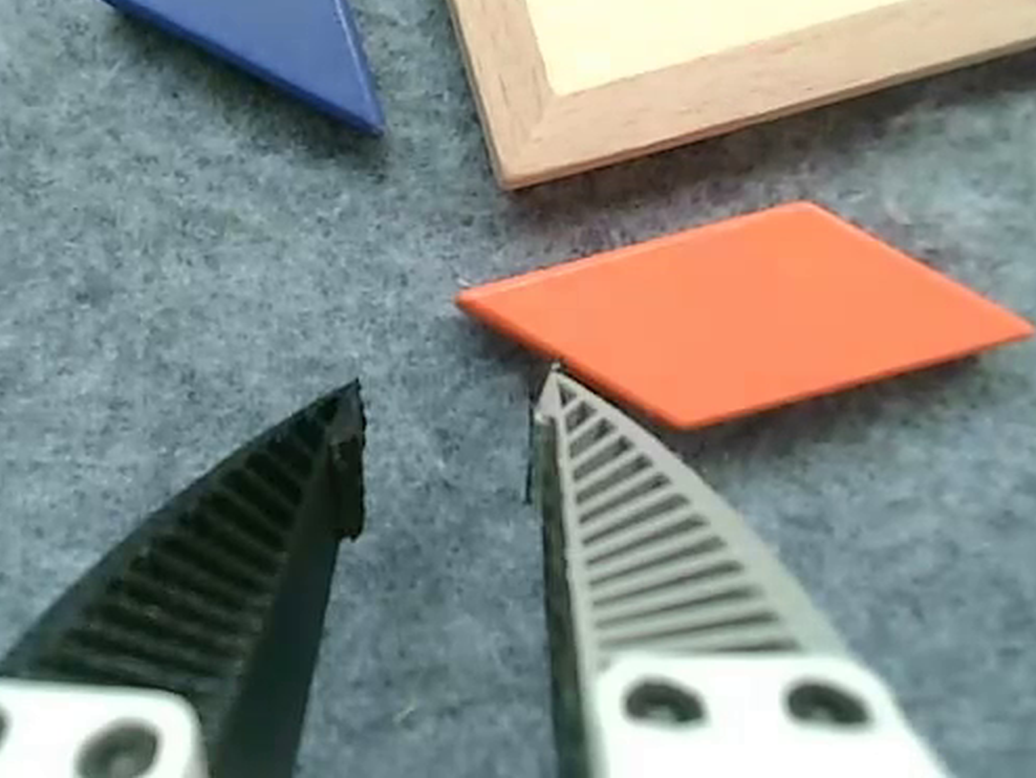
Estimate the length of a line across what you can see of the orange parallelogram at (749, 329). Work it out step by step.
Real size ≈ 2.5 cm
Opposite edges: (721, 224), (770, 408)
Apparent size = sqrt((770 - 721)^2 + (408 - 224)^2) = 190 px
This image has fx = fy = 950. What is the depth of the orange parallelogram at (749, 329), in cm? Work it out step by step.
Depth = focal length * real size / apparent size = 950 * 2.5 / 190 = 12.5 cm
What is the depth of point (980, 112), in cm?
13.3
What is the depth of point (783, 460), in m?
0.131
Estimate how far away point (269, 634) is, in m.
0.087
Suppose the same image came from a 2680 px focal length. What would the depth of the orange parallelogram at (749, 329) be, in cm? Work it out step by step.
Depth = focal length * real size / apparent size = 2680 * 2.5 / 190 = 35.3 cm
